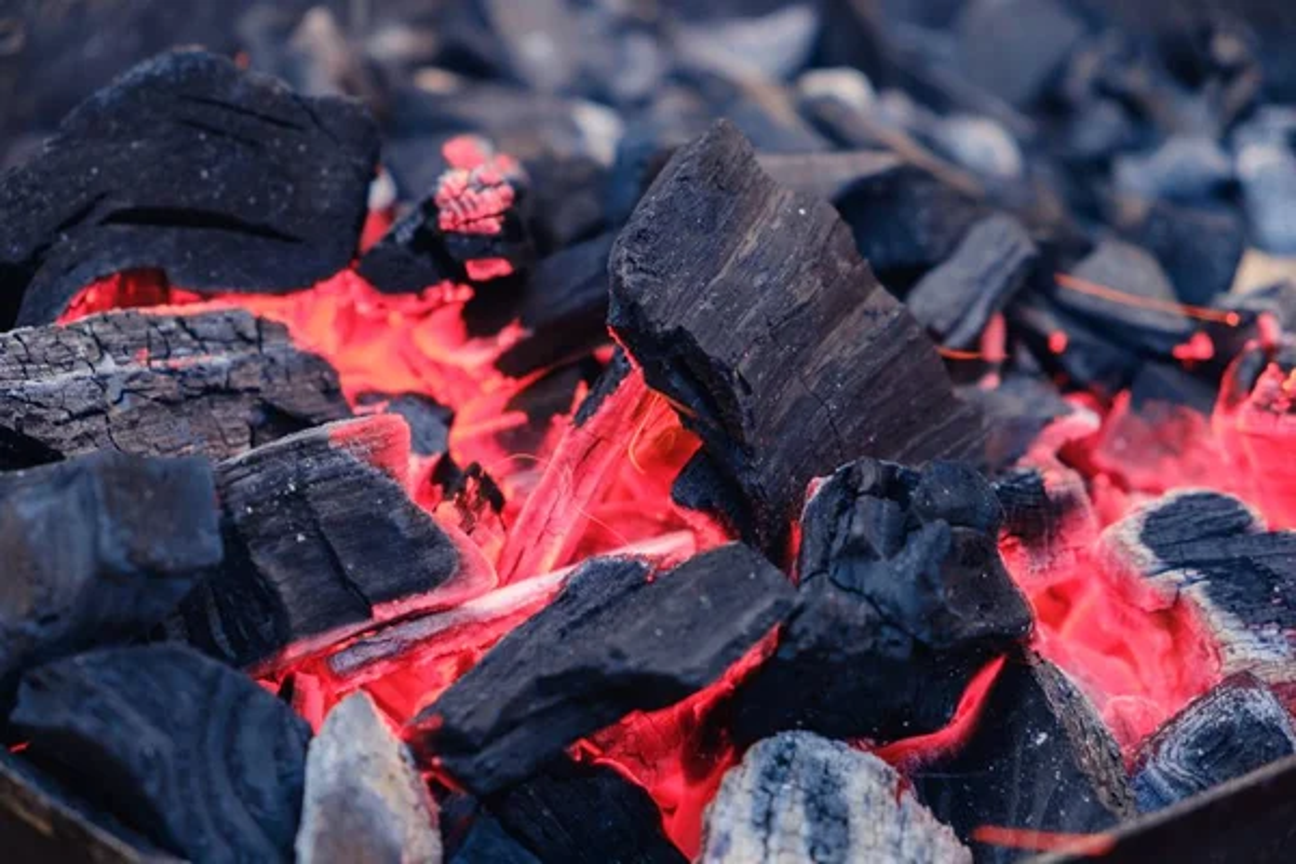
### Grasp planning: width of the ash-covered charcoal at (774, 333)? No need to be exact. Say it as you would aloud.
forty-eight millimetres

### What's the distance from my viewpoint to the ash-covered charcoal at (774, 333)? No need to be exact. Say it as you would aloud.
three hundred eighty millimetres

